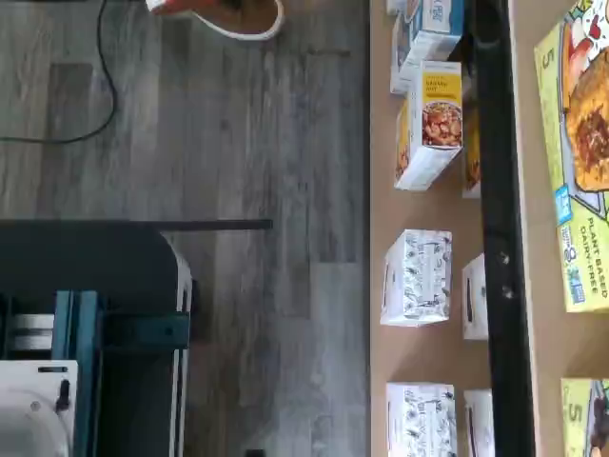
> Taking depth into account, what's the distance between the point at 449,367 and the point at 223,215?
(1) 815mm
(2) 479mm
2
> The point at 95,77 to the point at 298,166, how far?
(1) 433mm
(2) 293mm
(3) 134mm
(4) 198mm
1
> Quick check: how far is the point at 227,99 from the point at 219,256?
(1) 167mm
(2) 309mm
2
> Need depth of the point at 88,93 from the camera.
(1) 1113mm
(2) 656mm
1
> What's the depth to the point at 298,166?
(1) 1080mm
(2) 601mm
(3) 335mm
1
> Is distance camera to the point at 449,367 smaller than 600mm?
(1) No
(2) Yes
1
